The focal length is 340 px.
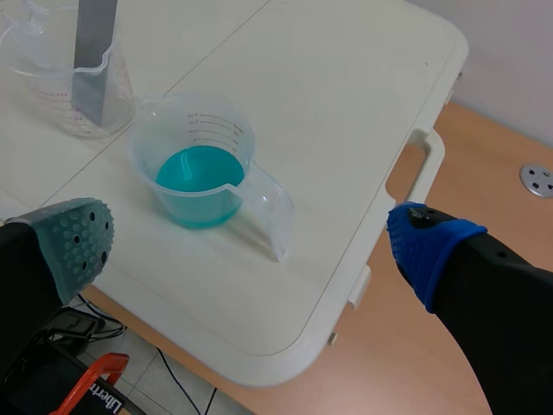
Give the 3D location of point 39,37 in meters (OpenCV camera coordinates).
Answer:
(-0.221, -0.153, 0.304)

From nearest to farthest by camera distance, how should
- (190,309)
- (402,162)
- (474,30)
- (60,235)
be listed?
(60,235) → (190,309) → (402,162) → (474,30)

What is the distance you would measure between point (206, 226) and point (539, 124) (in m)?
0.680

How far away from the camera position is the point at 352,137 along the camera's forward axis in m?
0.381

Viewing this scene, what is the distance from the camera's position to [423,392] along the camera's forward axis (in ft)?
1.483

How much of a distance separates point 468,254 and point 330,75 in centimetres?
38.4

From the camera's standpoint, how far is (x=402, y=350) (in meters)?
0.473

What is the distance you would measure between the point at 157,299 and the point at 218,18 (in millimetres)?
368

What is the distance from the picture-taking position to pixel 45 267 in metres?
0.083

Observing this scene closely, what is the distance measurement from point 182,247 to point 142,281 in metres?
0.043

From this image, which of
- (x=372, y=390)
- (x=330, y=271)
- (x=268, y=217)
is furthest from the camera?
(x=372, y=390)

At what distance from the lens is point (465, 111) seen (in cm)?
70.9

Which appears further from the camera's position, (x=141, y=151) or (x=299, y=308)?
(x=299, y=308)

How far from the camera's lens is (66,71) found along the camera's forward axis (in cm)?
26.2

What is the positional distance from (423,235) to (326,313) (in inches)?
8.34

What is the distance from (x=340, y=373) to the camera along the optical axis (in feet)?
1.482

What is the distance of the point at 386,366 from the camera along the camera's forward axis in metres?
0.462

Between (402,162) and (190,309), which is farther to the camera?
(402,162)

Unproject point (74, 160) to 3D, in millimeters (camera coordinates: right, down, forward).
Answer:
(-202, -44, 327)

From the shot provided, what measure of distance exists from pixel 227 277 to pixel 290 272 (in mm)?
55

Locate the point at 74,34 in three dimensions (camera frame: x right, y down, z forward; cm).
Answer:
(-19.7, -16.4, 31.8)

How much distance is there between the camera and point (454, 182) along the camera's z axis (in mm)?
627
